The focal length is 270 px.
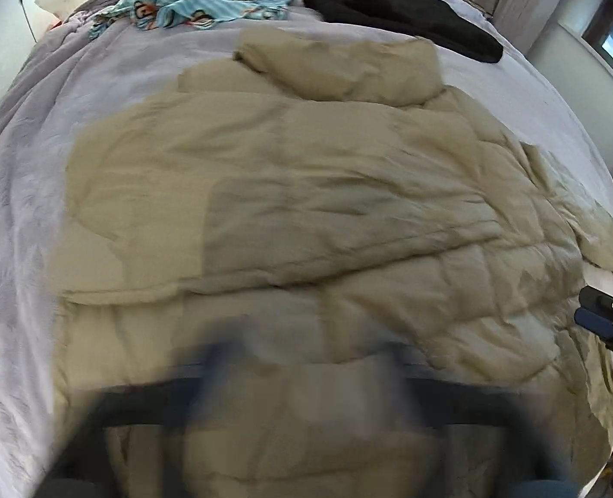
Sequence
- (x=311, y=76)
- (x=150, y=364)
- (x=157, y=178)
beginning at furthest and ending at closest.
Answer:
(x=311, y=76)
(x=157, y=178)
(x=150, y=364)

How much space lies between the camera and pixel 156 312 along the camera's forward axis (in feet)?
0.47

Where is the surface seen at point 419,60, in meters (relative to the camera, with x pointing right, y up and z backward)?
(0.128, 0.214, -0.226)

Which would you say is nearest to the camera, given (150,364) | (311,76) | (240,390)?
(240,390)

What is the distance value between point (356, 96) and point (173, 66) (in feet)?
0.80

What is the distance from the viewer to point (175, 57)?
26.5cm

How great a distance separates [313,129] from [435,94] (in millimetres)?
172

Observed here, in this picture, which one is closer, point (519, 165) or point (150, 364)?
point (150, 364)

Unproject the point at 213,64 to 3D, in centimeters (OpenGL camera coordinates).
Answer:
(-9.2, 18.4, -20.7)

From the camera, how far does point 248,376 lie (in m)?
0.11

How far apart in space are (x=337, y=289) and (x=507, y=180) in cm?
22.7

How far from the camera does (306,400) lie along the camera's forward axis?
0.360ft

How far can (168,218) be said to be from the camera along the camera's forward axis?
15.5cm

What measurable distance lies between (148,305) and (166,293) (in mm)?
17

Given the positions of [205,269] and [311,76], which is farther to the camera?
[311,76]

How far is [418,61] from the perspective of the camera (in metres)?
0.23

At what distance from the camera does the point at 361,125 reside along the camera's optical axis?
19.3 cm

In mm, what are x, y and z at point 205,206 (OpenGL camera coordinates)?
(-64, 27, -160)

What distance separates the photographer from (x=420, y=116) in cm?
21.8

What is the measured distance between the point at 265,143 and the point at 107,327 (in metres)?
0.17

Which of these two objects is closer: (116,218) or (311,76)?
(116,218)

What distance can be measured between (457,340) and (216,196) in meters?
0.19

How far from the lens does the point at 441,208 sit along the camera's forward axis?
191 millimetres
